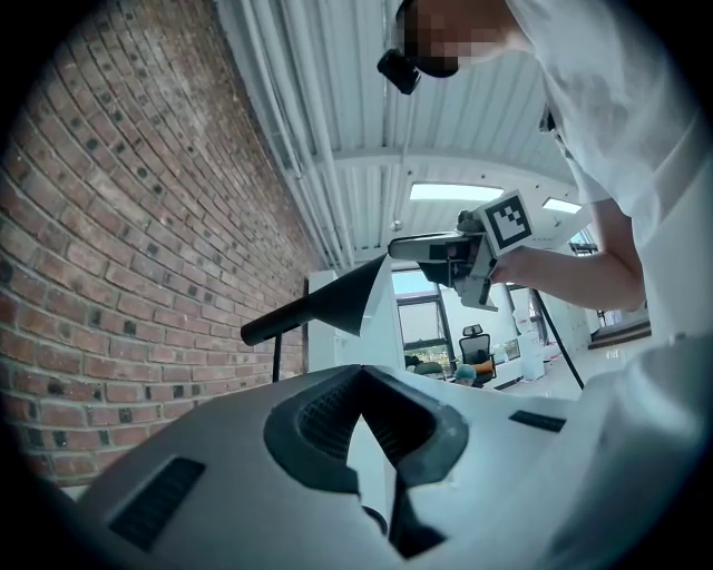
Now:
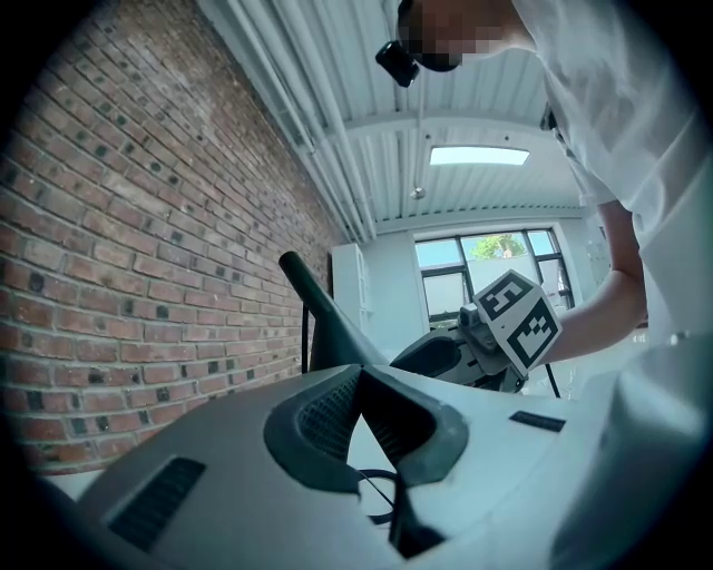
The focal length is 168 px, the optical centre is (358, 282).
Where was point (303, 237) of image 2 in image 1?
[281, 261]
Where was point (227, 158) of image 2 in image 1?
[215, 174]
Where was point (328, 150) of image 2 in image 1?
[314, 178]
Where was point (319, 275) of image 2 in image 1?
[294, 300]
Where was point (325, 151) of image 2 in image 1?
[312, 178]
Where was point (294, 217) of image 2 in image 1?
[274, 240]
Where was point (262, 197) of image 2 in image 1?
[244, 217]
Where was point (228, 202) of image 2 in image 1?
[209, 219]
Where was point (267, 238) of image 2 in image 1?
[245, 260]
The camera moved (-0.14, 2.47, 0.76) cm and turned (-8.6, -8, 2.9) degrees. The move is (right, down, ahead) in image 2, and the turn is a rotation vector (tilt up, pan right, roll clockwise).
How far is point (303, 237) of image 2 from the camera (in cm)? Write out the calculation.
In image 1: (281, 261)
Lens distortion: small
With the camera's turn undone = (281, 261) rotated by (8.6, 8, -2.9) degrees = (305, 240)
Disparity in y = 240 - 237 = 3 px, too small to triangulate
Estimated depth ≈ 126.9 cm
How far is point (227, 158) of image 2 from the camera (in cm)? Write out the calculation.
In image 1: (215, 174)
Lens distortion: too large to triangulate
Estimated depth ≈ 54.5 cm
